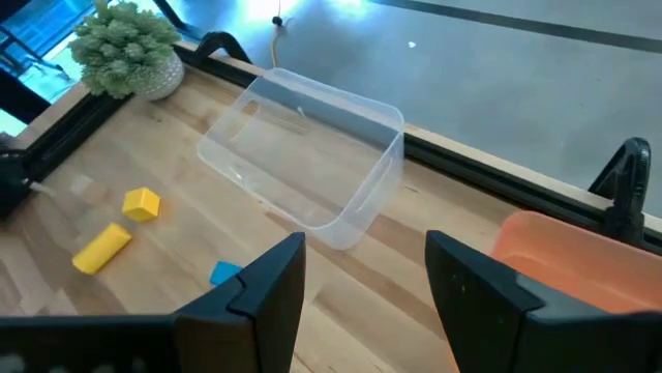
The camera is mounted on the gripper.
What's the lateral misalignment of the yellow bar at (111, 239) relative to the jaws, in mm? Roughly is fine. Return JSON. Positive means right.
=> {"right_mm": -293}
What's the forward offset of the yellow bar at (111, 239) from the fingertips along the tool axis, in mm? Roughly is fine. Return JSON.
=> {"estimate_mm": 268}
